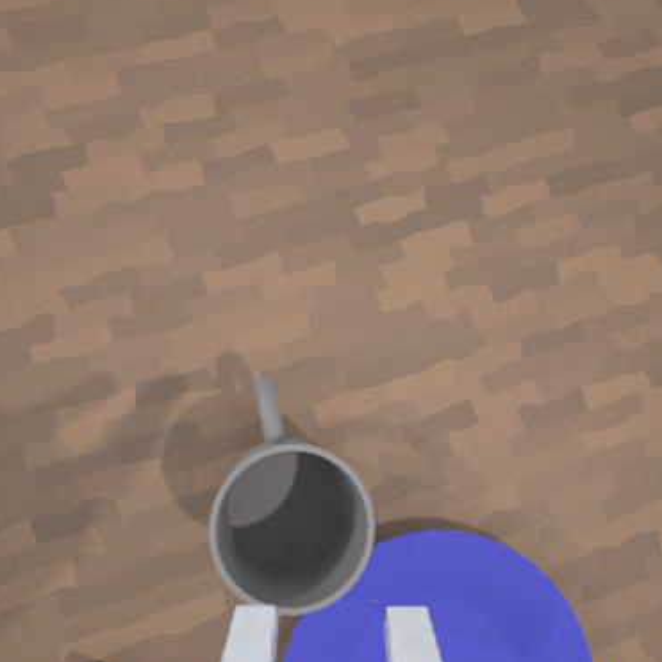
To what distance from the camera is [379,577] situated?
0.995ft

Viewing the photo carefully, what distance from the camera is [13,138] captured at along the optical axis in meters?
0.333

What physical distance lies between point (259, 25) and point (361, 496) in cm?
31.1

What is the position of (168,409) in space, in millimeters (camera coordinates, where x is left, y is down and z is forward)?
(98, 47, 316)

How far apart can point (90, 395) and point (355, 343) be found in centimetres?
16.3

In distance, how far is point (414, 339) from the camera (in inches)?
13.49

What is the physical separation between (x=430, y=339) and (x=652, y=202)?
7.41 inches

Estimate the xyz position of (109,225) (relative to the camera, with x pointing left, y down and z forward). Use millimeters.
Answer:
(137, -64, 331)

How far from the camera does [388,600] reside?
0.307 metres

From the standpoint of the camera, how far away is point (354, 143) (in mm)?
360

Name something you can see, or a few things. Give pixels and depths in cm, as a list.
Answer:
- mug (289, 521): 31.0 cm

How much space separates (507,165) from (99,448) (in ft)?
1.049

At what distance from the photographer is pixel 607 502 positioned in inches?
13.40

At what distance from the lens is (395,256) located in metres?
0.351

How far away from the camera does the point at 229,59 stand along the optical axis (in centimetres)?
35.9
